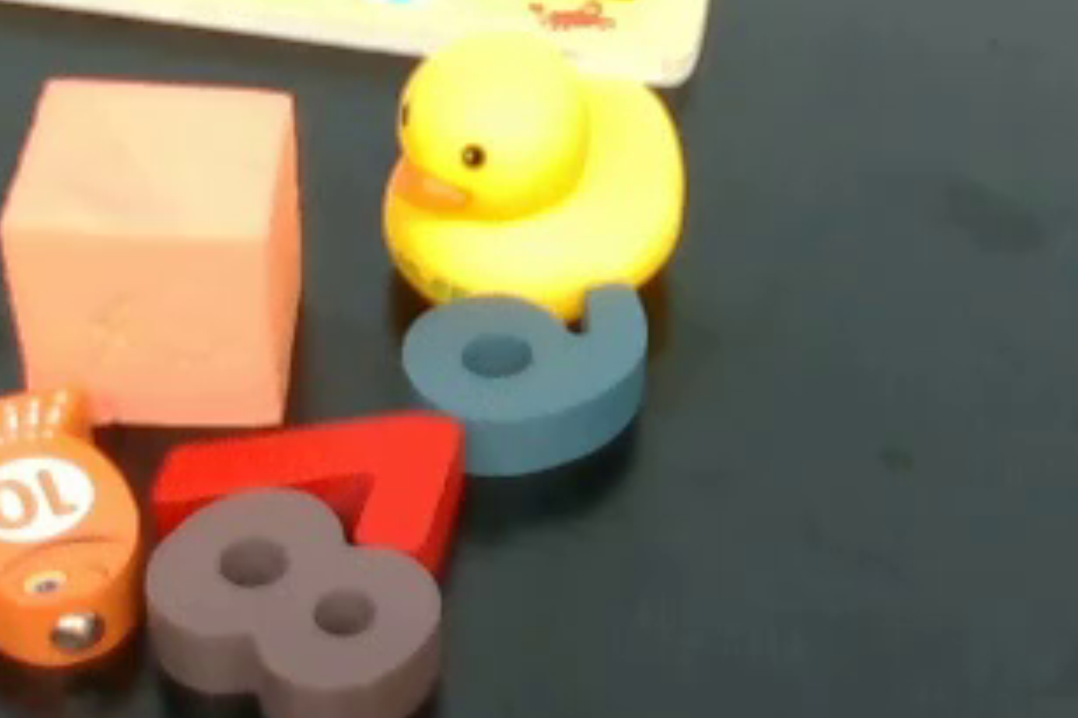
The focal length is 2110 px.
Question: Depth of the duck at 530,166 from the viewer in centimetres?
Answer: 26.1 cm

Question: How far should the jaws open to grab the duck at 530,166 in centimetres?
Answer: 3.7 cm

